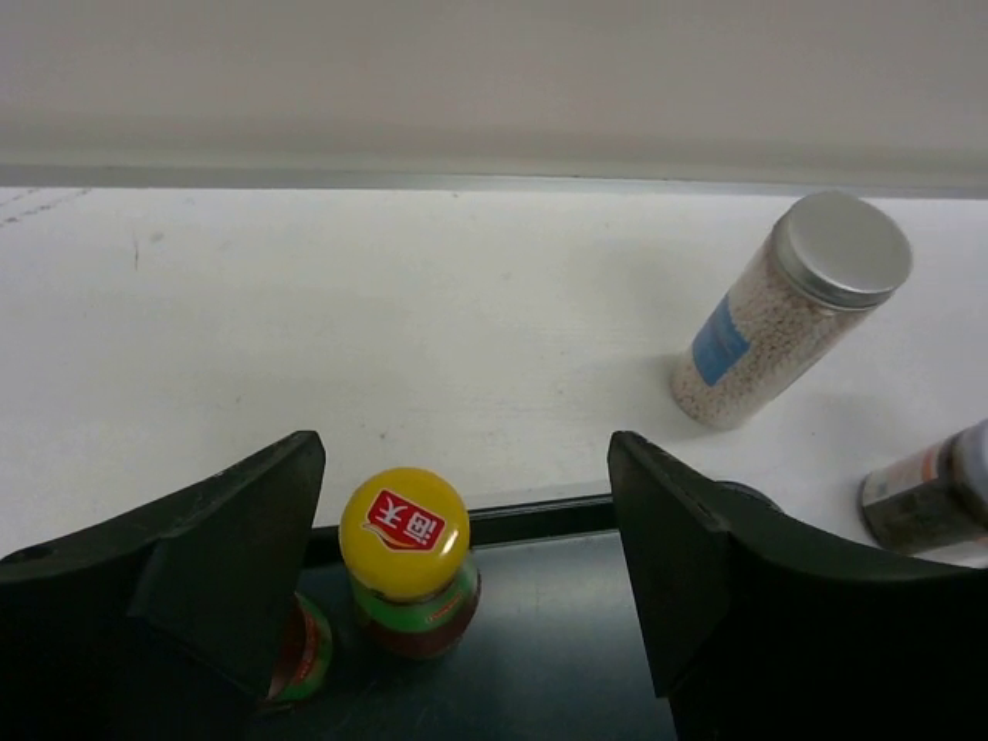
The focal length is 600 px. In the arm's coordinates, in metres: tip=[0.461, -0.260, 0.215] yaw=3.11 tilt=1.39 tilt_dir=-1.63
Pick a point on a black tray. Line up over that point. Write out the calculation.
Black tray: at (547, 664)
Where the gripper would land: (435, 590)
Error right in the picture ≈ 0.059 m
Error up in the picture ≈ -0.037 m
Picture right, in the arm's axes = (cos(yaw), sin(yaw)) = (cos(3.11), sin(3.11)) = (-1.000, 0.032)
Picture up, in the arm's axes = (-sin(yaw), cos(yaw)) = (-0.032, -1.000)
Move = error right * picture right + error up * picture up = 0.059 * (-1.000, 0.032) + (-0.037) * (-0.032, -1.000) = (-0.058, 0.039) m
New position = tip + move = (0.461, -0.260) + (-0.058, 0.039) = (0.403, -0.221) m
Distance to move = sqrt((-0.058)^2 + 0.039^2) = 0.070 m
Already lined up (within 0.02 m)? 0.070 >= 0.02, so no
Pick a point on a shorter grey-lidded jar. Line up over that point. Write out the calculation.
Shorter grey-lidded jar: at (835, 255)
Where the gripper would land: (435, 590)
Error right in the picture ≈ 0.164 m
Error up in the picture ≈ 0.114 m
Picture right, in the arm's axes = (cos(yaw), sin(yaw)) = (cos(3.11), sin(3.11)) = (-1.000, 0.032)
Picture up, in the arm's axes = (-sin(yaw), cos(yaw)) = (-0.032, -1.000)
Move = error right * picture right + error up * picture up = 0.164 * (-1.000, 0.032) + 0.114 * (-0.032, -1.000) = (-0.168, -0.109) m
New position = tip + move = (0.461, -0.260) + (-0.168, -0.109) = (0.293, -0.369) m
Distance to move = sqrt((-0.168)^2 + (-0.109)^2) = 0.200 m
Already lined up (within 0.02 m)? 0.200 >= 0.02, so no
